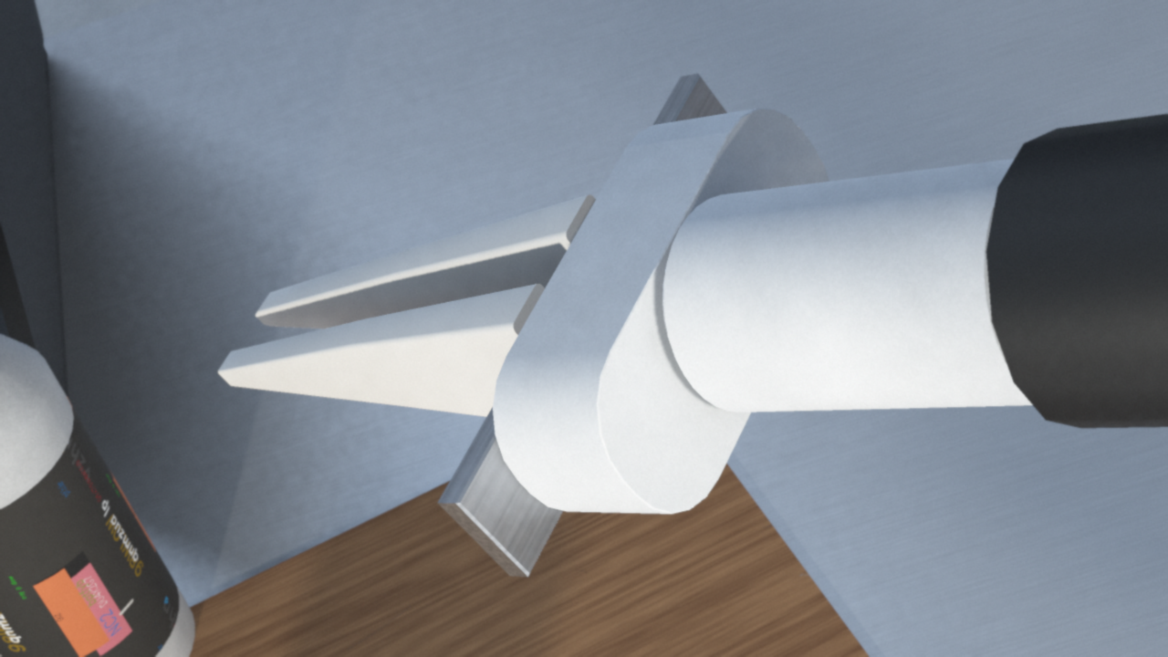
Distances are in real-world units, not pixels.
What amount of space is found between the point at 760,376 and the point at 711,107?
0.088 m

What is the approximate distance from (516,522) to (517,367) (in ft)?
0.098

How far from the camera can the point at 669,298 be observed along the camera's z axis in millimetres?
365

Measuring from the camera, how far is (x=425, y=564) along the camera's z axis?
0.704m

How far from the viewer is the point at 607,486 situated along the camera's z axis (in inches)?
14.35

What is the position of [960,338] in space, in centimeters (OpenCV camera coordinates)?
(6.1, 0.2, 32.4)

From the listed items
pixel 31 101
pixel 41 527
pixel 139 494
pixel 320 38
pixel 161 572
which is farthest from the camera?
pixel 320 38

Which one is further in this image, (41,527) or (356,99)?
(356,99)

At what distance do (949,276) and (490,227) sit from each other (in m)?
0.131

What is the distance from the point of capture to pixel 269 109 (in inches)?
37.64

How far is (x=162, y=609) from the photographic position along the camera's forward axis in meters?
0.684

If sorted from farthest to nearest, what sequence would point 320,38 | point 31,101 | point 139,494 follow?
point 320,38 > point 31,101 > point 139,494

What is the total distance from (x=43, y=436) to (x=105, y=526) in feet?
0.148

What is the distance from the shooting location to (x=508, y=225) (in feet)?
1.381

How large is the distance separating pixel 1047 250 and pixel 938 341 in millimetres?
29

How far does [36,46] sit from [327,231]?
0.222m

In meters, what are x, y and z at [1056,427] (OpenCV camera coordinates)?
(0.161, 0.034, 0.681)

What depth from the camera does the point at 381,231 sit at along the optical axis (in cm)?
86.1

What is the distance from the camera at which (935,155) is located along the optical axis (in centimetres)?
80.5

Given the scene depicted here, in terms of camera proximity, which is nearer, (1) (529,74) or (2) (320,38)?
(1) (529,74)

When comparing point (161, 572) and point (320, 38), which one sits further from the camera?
point (320, 38)

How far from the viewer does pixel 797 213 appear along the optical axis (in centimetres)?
35.1

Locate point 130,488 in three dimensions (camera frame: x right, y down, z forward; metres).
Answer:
(-0.177, 0.062, 0.777)
